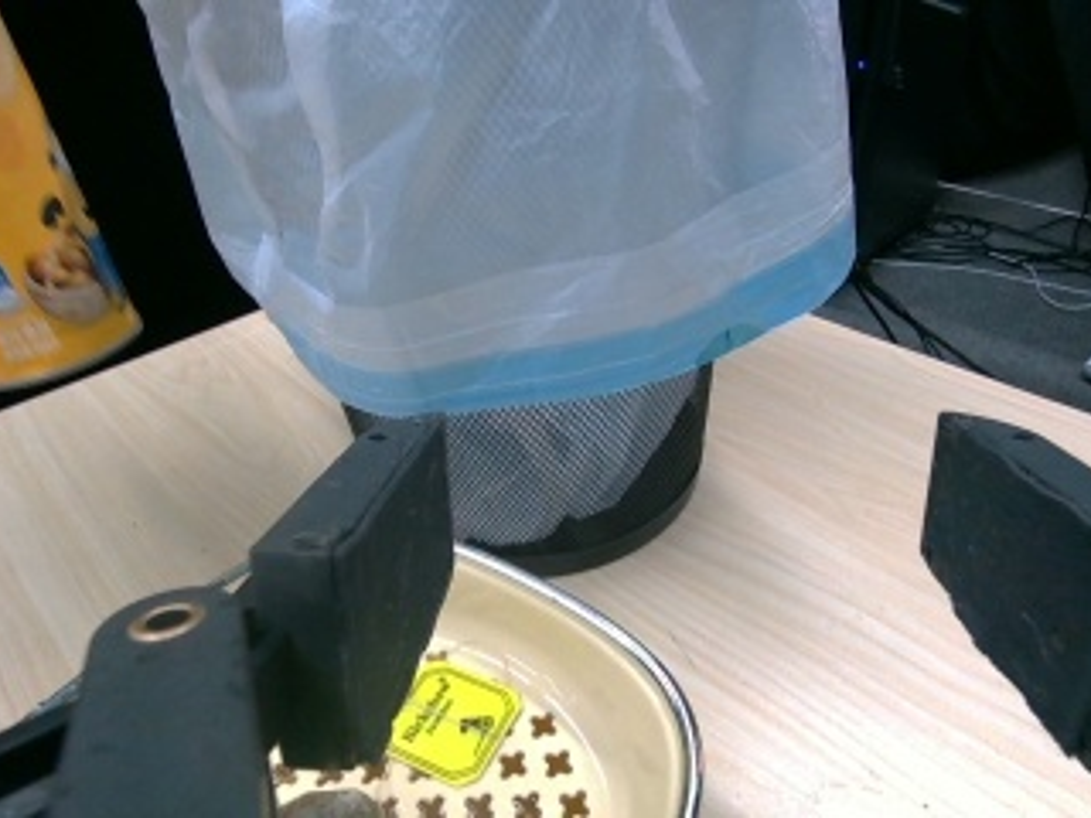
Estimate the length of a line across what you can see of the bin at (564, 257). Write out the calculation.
Actual size ≈ 23.6 cm
Opposite edges: (243, 284), (837, 284)
Apparent size = 837 − 243 = 594 px
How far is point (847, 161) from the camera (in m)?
0.28
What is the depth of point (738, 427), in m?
0.46
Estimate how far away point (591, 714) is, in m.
0.18
